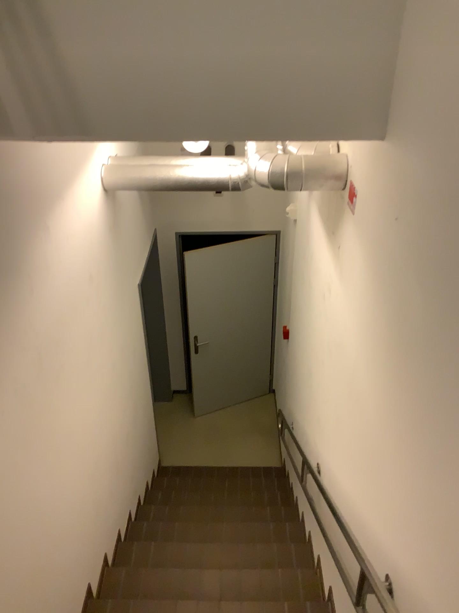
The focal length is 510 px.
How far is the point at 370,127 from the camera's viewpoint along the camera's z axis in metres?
1.52

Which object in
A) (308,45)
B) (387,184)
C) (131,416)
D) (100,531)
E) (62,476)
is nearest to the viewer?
(308,45)

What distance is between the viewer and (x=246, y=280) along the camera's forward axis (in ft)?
16.3

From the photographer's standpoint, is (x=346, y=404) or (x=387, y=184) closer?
(x=387, y=184)

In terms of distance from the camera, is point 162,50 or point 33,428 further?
point 33,428

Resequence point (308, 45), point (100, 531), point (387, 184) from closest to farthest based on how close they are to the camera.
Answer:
point (308, 45), point (387, 184), point (100, 531)

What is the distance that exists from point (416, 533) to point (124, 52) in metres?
1.50

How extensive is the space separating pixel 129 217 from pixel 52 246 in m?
1.59

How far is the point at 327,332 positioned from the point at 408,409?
47.7 inches

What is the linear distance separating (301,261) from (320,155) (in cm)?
139

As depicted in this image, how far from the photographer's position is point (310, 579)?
271cm

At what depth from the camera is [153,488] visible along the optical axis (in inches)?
162

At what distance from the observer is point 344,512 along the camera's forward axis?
2.14m

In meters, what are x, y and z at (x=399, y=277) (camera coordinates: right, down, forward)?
(0.48, -0.06, 1.42)

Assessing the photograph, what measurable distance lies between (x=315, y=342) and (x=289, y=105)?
5.44 ft

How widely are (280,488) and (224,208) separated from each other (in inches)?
98.0

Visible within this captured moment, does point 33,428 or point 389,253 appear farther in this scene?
point 33,428

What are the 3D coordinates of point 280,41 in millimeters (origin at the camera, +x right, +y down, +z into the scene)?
(141, -714, 1400)

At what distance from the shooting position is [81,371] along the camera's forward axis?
2.42 m

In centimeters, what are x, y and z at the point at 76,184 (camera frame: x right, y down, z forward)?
(-70, -53, 235)

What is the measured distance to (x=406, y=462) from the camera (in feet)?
4.46

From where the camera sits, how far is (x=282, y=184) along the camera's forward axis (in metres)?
2.21

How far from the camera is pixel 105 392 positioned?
2.88 meters
